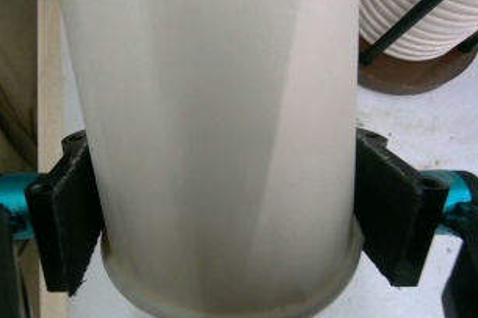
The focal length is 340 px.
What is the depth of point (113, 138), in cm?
7.3
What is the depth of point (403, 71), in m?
0.194
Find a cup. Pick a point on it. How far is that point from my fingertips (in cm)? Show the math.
Where the fingertips would meet: at (219, 187), depth: about 11.2 cm
Cup: at (213, 127), depth: about 6.5 cm
Ahead = object depth - fingertip depth = 6.5 - 11.2 = -4.7 cm
Right of the fingertips: about -0.5 cm
Down from the fingertips: about -1.4 cm
Distance = sqrt(ahead^2 + right^2 + down^2) = sqrt((-4.7)^2 + (-0.5)^2 + (-1.4)^2) = 4.9 cm
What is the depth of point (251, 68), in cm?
6.1
